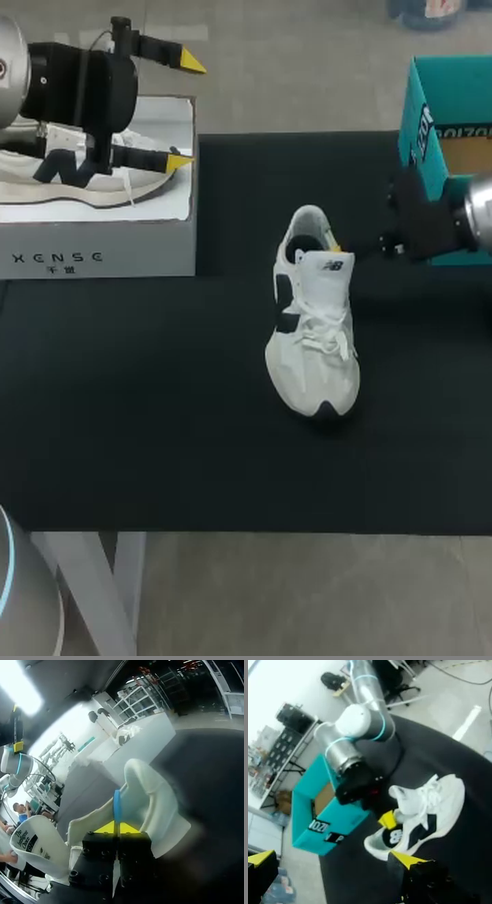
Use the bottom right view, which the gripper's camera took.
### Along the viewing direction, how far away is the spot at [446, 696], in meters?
1.615 meters

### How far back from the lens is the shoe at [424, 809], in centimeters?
32.0 centimeters

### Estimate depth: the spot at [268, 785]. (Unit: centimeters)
285.5 centimeters

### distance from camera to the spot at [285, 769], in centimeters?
299.7 centimeters

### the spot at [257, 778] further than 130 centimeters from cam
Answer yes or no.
yes

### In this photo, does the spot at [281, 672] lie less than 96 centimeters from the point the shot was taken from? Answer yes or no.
no

